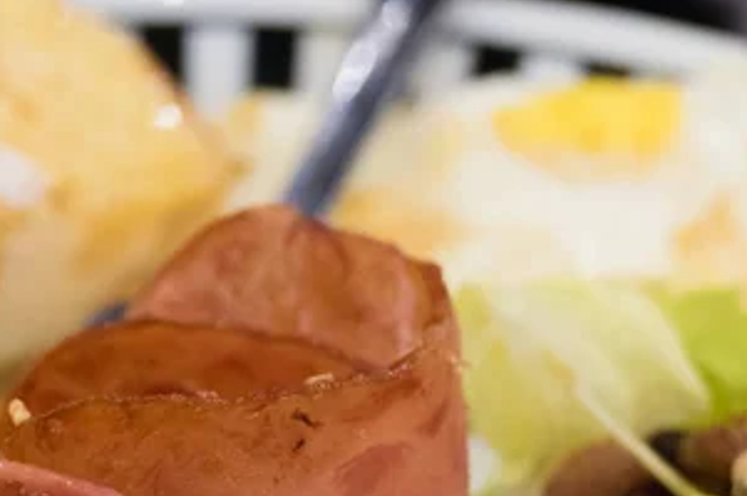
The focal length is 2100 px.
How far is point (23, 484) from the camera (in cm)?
21.7
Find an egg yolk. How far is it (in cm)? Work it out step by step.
Position in the image: (594, 120)
Edges: (495, 130), (681, 110)
Apparent size = √((681 − 495)² + (130 − 110)²) = 187 px
Physical size ≈ 3.6 cm
Depth = focal length × physical size ÷ apparent size = 2100 × 3.6 ÷ 187 = 40.4 cm
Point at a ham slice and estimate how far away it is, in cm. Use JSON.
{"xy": [291, 477], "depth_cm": 23.2}
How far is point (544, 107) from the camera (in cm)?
41.0
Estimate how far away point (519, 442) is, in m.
0.299
